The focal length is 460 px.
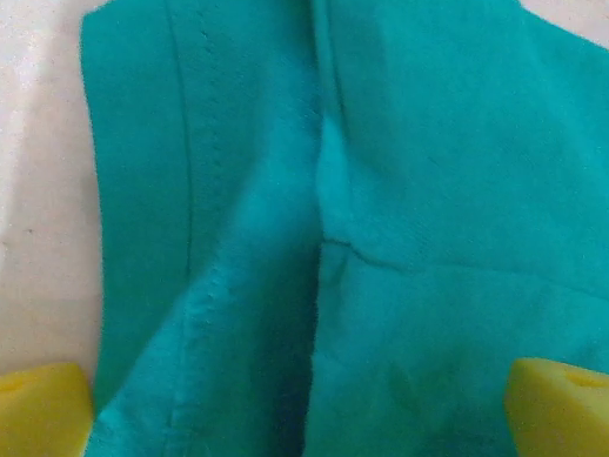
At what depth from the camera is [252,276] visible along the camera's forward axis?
0.308 feet

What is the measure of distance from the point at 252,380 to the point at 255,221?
3.3 cm

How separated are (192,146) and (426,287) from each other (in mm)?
55

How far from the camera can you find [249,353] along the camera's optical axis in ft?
0.313

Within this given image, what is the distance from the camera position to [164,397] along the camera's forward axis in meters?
0.092

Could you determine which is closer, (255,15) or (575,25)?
(255,15)

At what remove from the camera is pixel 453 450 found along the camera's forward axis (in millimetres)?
104

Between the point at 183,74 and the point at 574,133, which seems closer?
the point at 183,74

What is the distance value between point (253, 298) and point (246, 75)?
0.045 meters

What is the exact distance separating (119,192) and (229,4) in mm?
42

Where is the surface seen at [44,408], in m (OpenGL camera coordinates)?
(-0.046, -0.032, -0.080)

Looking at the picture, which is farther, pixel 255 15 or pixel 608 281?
pixel 608 281

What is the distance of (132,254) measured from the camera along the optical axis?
88 mm

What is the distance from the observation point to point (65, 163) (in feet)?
0.286

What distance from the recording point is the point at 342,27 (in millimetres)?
90

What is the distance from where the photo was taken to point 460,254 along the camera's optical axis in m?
0.098

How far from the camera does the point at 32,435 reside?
7.6 cm

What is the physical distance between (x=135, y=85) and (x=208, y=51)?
15 millimetres

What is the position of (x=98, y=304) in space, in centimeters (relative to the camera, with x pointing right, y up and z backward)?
(-4.1, -1.5, -9.1)

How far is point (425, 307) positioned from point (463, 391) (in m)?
0.022

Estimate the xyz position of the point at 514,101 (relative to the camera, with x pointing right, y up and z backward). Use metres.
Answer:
(0.047, 0.028, -0.103)
